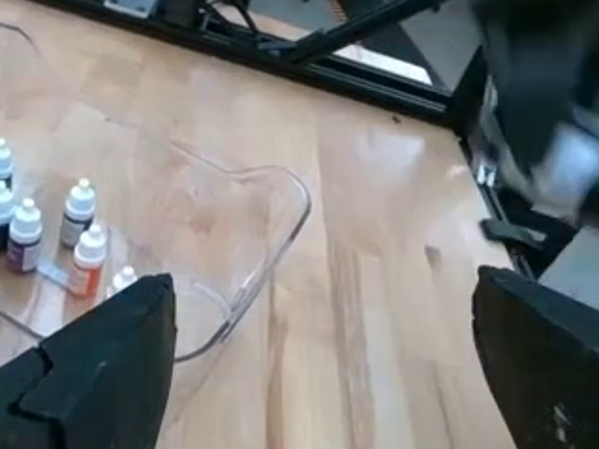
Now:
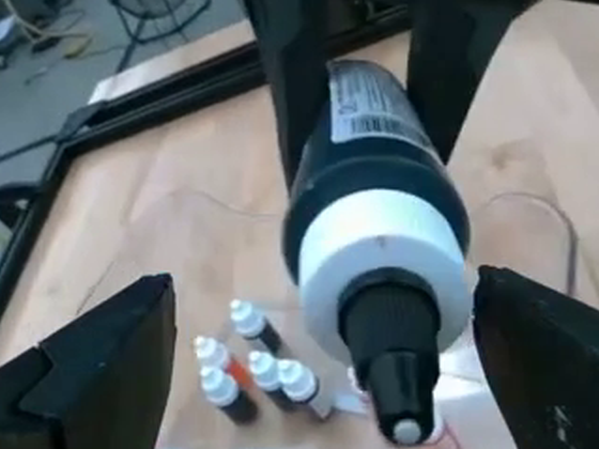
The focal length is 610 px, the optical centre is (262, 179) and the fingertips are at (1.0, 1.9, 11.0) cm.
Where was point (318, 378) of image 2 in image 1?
[43, 234]
